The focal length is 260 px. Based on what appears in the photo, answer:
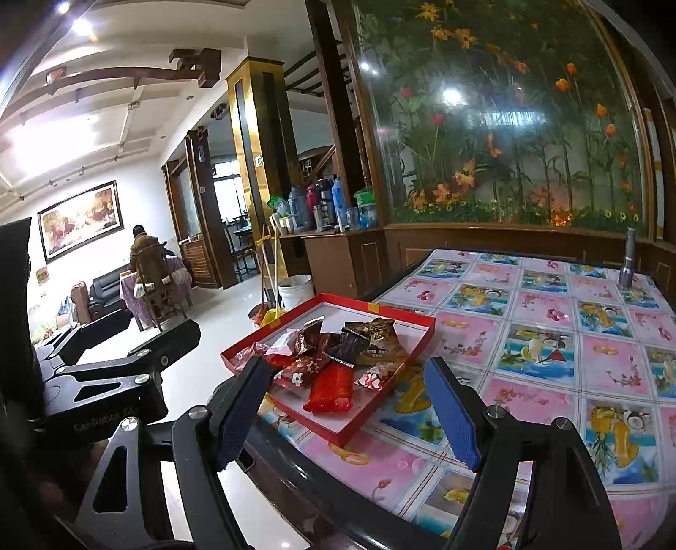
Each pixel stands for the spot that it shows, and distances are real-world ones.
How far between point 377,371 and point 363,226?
1.487m

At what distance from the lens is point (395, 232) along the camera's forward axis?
1634mm

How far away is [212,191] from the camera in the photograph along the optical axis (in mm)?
3372

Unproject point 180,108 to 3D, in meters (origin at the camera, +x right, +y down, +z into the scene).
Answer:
(-2.342, -2.598, 2.467)

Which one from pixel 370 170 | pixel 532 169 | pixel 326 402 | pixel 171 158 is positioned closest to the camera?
pixel 326 402

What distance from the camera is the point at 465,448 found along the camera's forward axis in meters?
0.067

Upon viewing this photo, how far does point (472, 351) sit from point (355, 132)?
5.946ft

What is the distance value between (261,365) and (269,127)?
98.14 inches

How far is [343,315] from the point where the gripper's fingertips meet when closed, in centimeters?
38.5

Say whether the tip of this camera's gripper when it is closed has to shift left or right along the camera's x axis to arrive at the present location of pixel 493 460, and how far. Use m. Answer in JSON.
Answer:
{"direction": "right", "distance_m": 0.041}

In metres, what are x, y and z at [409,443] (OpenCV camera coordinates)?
(0.069, 0.161, 0.236)

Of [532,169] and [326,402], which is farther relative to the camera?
[532,169]

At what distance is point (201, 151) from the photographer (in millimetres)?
3040

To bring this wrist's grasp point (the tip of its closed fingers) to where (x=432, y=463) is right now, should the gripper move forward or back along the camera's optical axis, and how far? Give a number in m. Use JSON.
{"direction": "forward", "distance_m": 0.076}

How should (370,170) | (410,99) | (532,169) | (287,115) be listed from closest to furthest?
(532,169)
(410,99)
(370,170)
(287,115)

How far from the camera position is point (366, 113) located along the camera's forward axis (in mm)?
1419

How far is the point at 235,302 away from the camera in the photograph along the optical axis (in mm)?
3079

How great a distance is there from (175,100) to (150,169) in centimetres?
198.8

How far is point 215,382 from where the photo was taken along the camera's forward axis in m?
1.614

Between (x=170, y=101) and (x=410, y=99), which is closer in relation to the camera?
(x=410, y=99)

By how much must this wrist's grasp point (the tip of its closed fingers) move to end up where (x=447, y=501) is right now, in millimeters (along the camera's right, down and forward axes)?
(90, 149, 30)

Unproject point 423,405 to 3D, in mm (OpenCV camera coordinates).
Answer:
(95, 139, 284)

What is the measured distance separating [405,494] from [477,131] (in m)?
1.589

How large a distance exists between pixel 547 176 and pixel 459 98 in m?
0.664

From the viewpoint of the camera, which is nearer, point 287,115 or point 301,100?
point 287,115

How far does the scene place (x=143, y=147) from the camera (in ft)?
10.096

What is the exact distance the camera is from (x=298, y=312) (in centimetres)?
52.2
